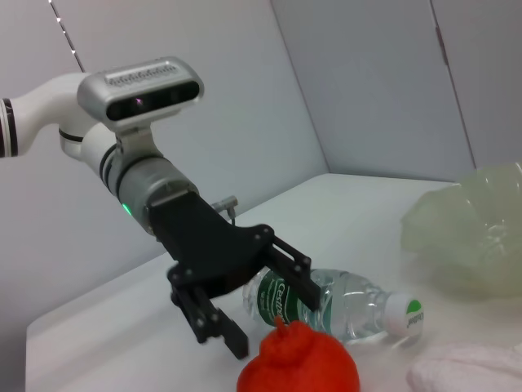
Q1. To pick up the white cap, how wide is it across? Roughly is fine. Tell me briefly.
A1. I'd estimate 30 mm.

